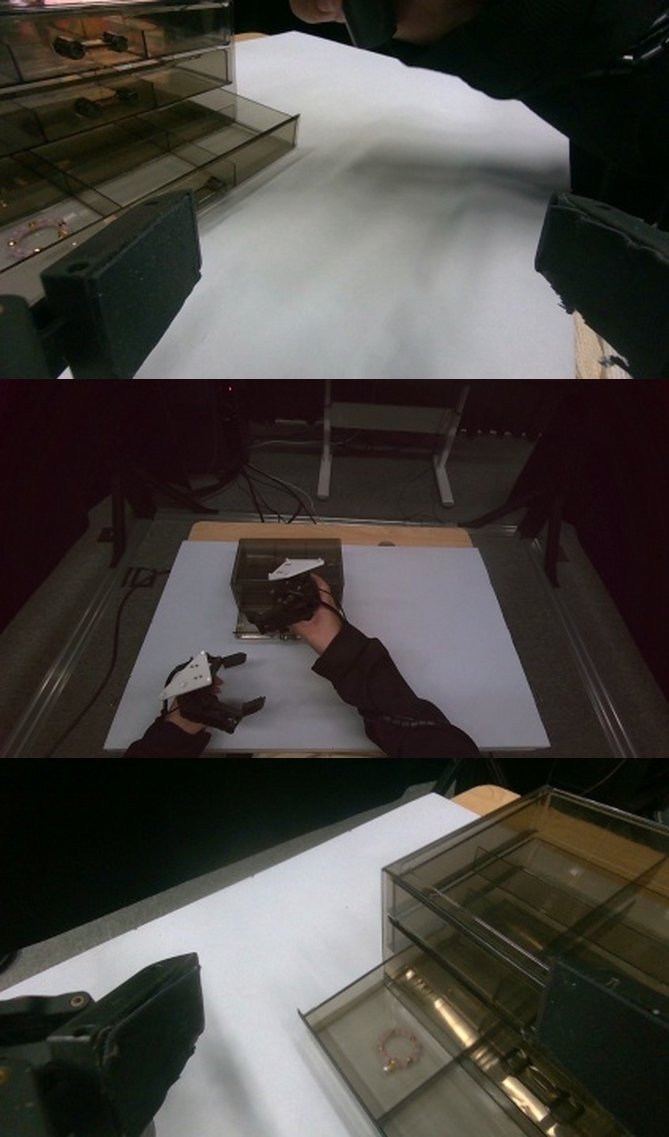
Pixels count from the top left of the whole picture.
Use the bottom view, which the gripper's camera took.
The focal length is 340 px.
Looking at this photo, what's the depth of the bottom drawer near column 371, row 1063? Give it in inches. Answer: roughly 8.6 inches
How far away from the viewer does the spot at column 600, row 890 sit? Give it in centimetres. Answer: roughly 21.7 centimetres
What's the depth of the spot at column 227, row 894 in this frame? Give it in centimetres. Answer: roughly 34.8 centimetres
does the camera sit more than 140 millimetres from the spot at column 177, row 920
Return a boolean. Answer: true
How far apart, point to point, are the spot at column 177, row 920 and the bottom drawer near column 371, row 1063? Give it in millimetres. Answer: roughly 233 millimetres
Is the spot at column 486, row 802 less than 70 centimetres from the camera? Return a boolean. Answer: true
